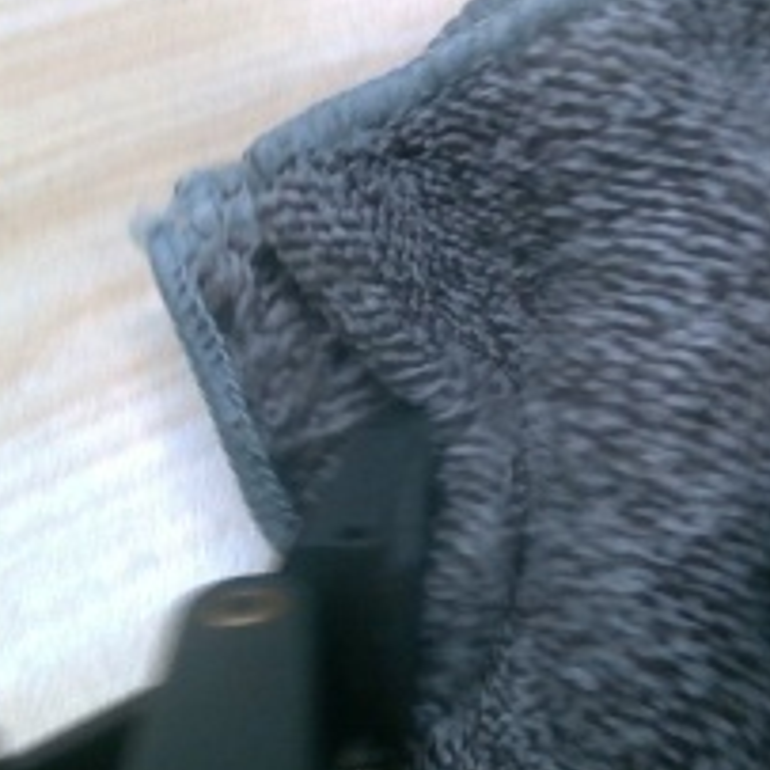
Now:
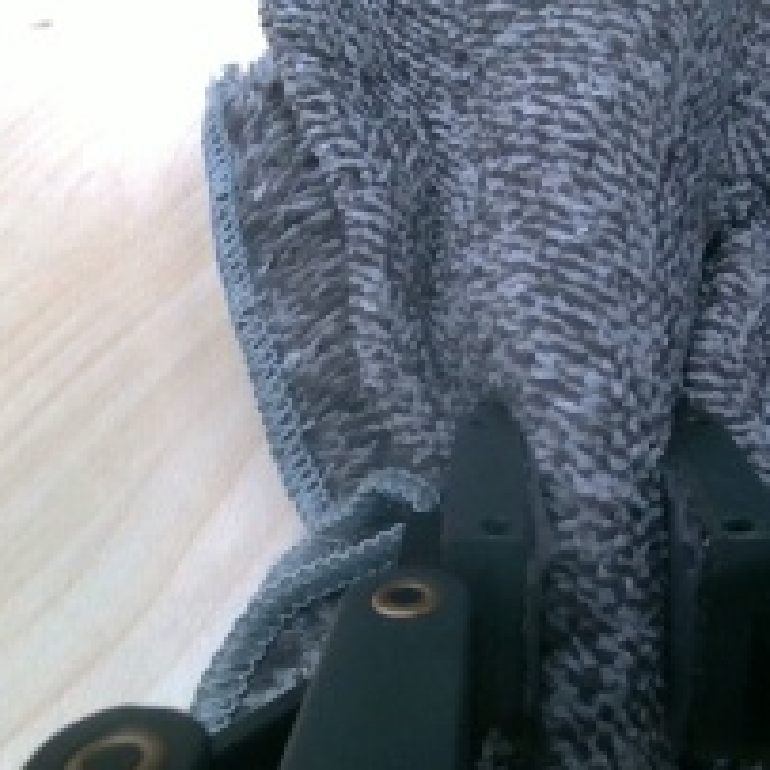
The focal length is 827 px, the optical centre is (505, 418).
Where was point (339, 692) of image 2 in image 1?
on the gripper
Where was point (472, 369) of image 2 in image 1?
moved
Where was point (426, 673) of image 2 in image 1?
on the gripper
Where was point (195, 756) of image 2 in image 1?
on the gripper
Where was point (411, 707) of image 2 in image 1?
on the gripper
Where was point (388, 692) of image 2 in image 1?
on the gripper
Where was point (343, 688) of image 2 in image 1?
on the gripper
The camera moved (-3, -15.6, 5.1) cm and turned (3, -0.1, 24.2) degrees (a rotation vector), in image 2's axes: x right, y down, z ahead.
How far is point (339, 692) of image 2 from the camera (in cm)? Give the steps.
Match in image 1: it moves with the camera, so can't triangulate
Depth ≈ 5.8 cm
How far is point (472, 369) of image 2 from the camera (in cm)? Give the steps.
Match in image 1: it moved, so can't triangulate
Depth ≈ 9.1 cm
